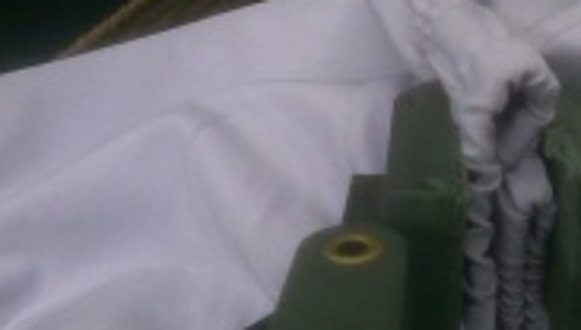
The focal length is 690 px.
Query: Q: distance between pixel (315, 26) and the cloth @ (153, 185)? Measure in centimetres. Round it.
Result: 5 cm.
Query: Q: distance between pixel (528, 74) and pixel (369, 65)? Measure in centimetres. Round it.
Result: 7 cm.
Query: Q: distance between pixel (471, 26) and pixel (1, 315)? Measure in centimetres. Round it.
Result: 12 cm.
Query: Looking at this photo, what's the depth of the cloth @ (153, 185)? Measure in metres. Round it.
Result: 0.17 m.
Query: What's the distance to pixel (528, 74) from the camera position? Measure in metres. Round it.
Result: 0.09 m.
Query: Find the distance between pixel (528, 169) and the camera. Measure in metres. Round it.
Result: 0.09 m.
